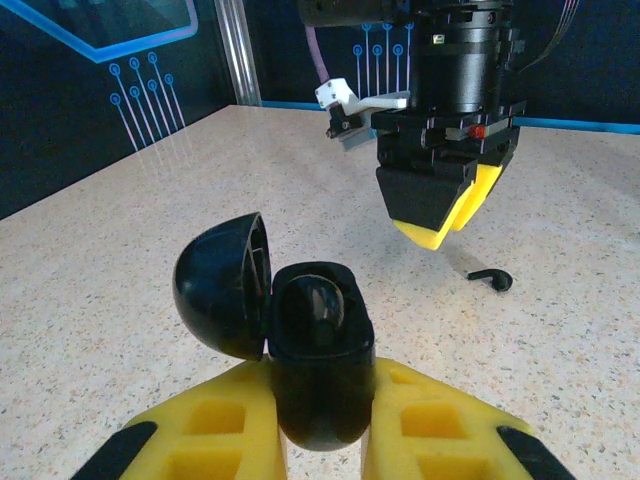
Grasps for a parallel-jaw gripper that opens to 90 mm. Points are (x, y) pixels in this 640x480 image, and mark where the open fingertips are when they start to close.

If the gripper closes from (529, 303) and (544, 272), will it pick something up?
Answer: No

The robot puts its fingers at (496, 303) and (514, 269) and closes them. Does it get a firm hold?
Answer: Yes

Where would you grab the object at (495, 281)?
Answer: [[485, 297], [503, 268]]

